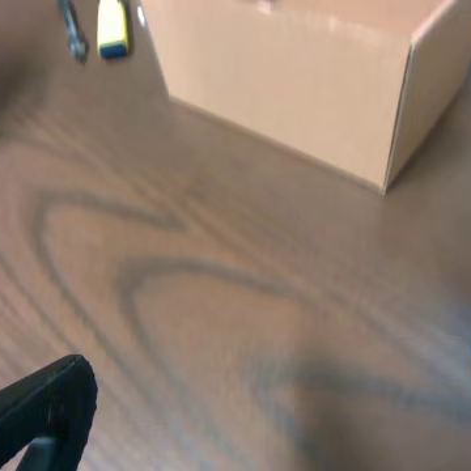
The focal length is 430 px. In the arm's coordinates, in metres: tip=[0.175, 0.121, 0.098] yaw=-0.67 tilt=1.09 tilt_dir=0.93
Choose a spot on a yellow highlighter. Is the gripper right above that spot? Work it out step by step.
Yellow highlighter: at (113, 28)
Going straight down, the gripper lands: below the image
Offset right in the image ≈ -0.168 m
Offset up in the image ≈ 0.352 m
Image right, in the arm's axes = (cos(yaw), sin(yaw)) = (cos(-0.67), sin(-0.67)) = (0.784, -0.621)
Image up, in the arm's axes = (-sin(yaw), cos(yaw)) = (0.621, 0.784)
Move = offset right × image right + offset up × image up = -0.168 × (0.784, -0.621) + 0.352 × (0.621, 0.784) = (0.087, 0.380) m
Target = tip + move = (0.175, 0.121) + (0.087, 0.380) = (0.262, 0.501) m
Length of the move = √(0.087² + 0.380²) = 0.390 m
Lined up (within 0.02 m)? 0.390 ≥ 0.02, so no
